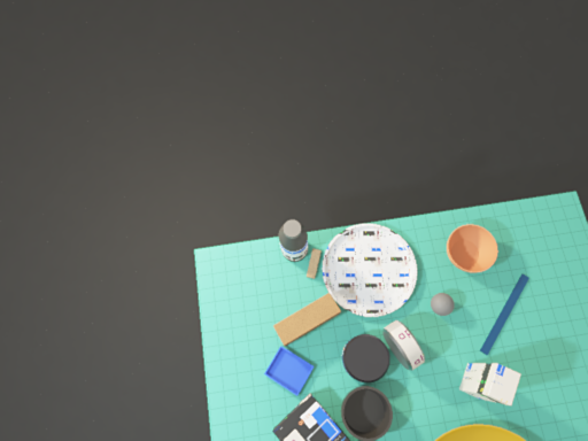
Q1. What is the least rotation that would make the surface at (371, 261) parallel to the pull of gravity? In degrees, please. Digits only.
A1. 90

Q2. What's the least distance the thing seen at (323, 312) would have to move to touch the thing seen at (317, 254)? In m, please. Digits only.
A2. 0.043

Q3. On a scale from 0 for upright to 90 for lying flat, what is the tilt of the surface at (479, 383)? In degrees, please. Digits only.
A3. 0

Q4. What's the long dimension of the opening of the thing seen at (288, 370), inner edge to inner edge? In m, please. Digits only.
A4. 0.067

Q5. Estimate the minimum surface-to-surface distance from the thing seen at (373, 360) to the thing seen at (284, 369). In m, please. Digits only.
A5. 0.054

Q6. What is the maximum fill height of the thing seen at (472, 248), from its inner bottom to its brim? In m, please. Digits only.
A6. 0.043

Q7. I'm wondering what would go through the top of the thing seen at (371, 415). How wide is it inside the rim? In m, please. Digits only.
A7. 0.079

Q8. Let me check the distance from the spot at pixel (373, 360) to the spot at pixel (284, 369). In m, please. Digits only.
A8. 0.167

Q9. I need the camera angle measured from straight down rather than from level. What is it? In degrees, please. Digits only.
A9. 17

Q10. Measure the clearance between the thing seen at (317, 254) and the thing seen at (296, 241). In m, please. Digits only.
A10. 0.009

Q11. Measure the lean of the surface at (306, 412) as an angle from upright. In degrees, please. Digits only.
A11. 90

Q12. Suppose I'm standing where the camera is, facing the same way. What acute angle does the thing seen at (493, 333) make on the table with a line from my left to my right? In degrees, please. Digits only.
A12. 56

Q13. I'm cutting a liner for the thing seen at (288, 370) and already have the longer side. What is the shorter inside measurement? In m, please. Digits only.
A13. 0.054

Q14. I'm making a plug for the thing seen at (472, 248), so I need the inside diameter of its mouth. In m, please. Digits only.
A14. 0.090

